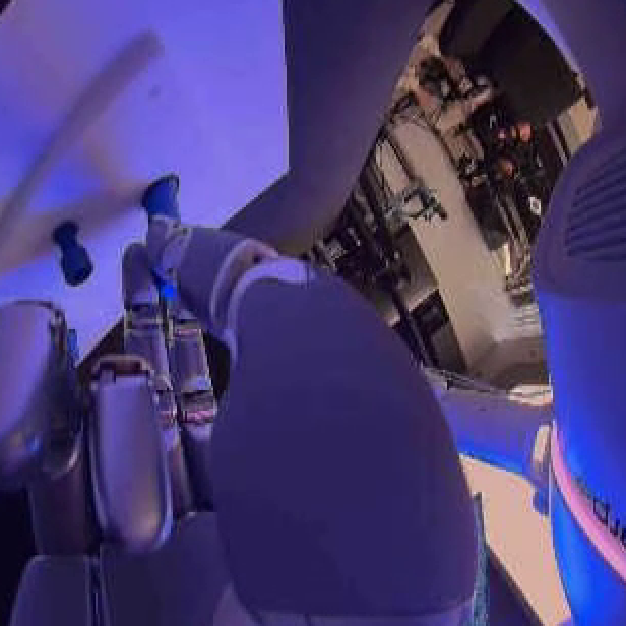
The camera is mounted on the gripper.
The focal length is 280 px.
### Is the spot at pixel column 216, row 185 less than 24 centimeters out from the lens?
yes

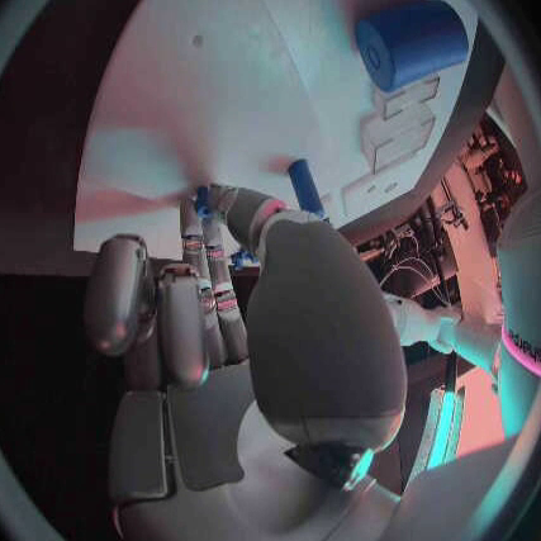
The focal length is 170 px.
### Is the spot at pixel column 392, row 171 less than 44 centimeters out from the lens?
yes

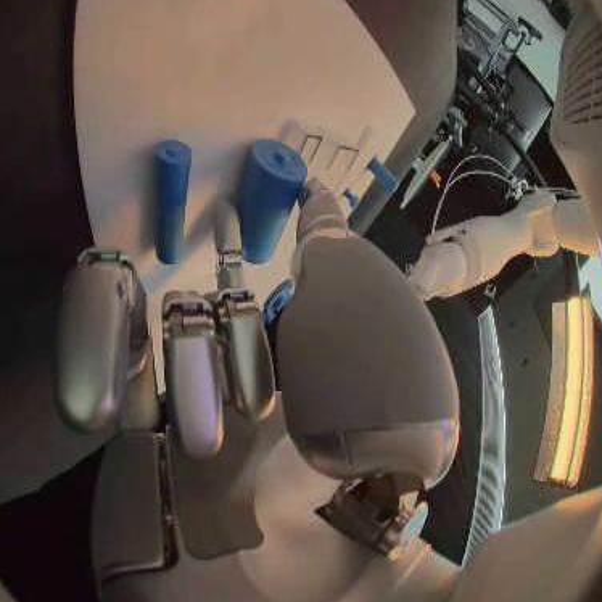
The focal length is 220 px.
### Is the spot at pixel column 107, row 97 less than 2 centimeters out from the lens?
no

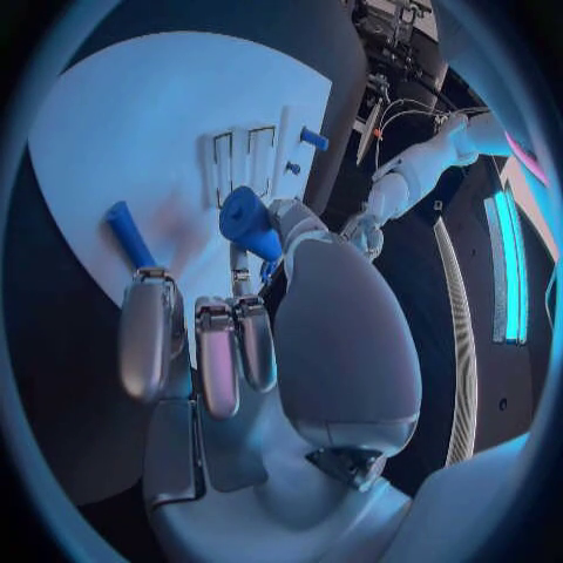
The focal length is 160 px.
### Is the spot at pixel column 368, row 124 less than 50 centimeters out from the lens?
no

